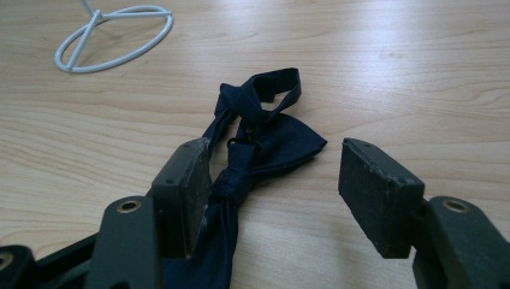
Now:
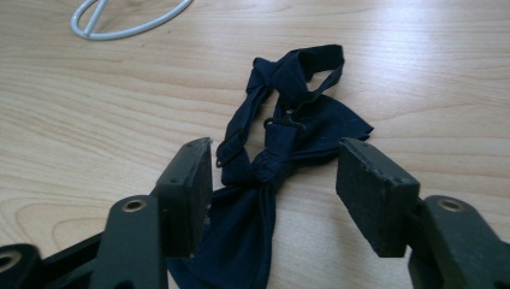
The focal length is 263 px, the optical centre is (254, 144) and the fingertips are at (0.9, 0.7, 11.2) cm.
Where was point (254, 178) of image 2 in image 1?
[215, 194]
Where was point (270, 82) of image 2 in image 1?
[233, 105]
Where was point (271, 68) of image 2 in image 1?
[235, 92]
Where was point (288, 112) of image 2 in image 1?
[247, 132]
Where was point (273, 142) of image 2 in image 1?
[234, 160]
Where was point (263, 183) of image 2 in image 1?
[224, 198]
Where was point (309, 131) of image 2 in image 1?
[268, 148]
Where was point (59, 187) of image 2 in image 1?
[41, 214]
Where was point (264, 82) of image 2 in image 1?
[229, 105]
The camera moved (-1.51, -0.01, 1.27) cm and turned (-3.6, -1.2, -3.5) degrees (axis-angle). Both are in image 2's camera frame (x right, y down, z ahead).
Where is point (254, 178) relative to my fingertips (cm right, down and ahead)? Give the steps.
In image 1: (215, 194)
Lens distortion: small
Corrected for the turn = (215, 194) rotated by (3.6, 1.2, 3.5) degrees = (219, 175)
Parallax in x = 219 - 254 = -35 px
Pixels from centre = 219 - 254 = -35 px
Depth = (focal length × move right - pixels from centre × move ahead) / parallax = (263 × (-1.51) - (-35) × 1.27) / (-35) = (-397.13 - (-44.45)) / (-35) = -352.68 / (-35) = 10.1 cm
Right of the camera = (x - centre x) × depth / focal length = (254 - 254) × 10.1 / 263 = 0.0 cm
Down from the camera = (y - centre y) × depth / focal length = (178 - 144) × 10.1 / 263 = 1.3 cm
From the fingertips = (right, down, depth) - fingertips = (0.0, 1.3, 10.1) - (0.9, 0.7, 11.2) = (-0.9, 0.6, -1.1) cm
If I closed now, would that point be between the fingertips? yes
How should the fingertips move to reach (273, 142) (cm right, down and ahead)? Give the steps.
In image 1: (234, 160)
Lens distortion: small
Corrected for the turn = (234, 160) rotated by (3.6, 1.2, 3.5) degrees = (239, 142)
Parallax in x = 239 - 273 = -34 px
Pixels from centre = 239 - 254 = -15 px
Depth = (focal length × move right - pixels from centre × move ahead) / parallax = (263 × (-1.51) - (-15) × 1.27) / (-34) = (-397.13 - (-19.05)) / (-34) = -378.08 / (-34) = 11.1 cm
Right of the camera = (x - centre x) × depth / focal length = (273 - 254) × 11.1 / 263 = 0.8 cm
Down from the camera = (y - centre y) × depth / focal length = (142 - 144) × 11.1 / 263 = -0.1 cm
From the fingertips = (right, down, depth) - fingertips = (0.8, -0.1, 11.1) - (0.9, 0.7, 11.2) = (-0.1, -0.8, -0.1) cm
If I closed now, would that point be between the fingertips? yes
